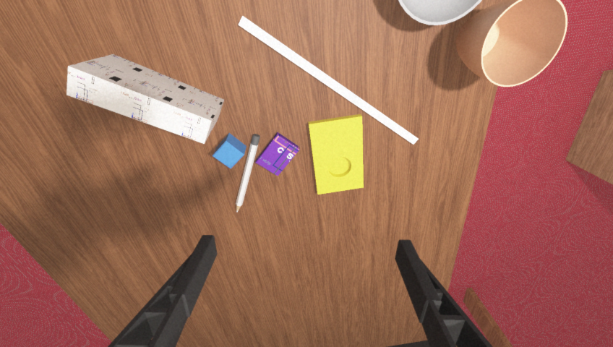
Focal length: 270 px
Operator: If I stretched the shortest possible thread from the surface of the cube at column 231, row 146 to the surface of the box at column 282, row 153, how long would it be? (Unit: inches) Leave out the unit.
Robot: 0.9
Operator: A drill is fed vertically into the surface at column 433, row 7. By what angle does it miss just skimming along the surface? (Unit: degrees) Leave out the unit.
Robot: 42
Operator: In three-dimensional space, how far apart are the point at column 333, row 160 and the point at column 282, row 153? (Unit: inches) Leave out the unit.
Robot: 3.3
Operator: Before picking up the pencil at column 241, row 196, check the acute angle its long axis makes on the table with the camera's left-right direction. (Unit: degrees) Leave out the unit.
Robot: 72
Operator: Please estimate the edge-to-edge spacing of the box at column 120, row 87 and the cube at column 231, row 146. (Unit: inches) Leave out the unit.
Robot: 0.9
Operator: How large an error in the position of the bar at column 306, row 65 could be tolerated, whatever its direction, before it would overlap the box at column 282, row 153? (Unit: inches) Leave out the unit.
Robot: 3.7
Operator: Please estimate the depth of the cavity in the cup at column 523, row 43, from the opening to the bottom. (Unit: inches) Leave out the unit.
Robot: 3.0
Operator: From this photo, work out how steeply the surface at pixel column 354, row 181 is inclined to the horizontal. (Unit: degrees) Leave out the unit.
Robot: 0
